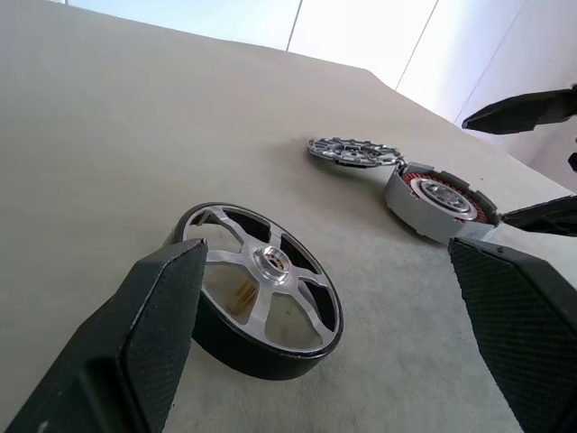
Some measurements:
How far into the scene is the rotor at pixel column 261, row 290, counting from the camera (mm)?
~132 mm

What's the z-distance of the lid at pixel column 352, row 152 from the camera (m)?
~0.318 m

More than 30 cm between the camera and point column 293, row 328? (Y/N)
N

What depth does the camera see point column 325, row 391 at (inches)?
~5.4 in

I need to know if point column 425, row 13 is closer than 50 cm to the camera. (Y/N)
N

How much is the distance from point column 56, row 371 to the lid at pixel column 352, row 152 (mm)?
~292 mm

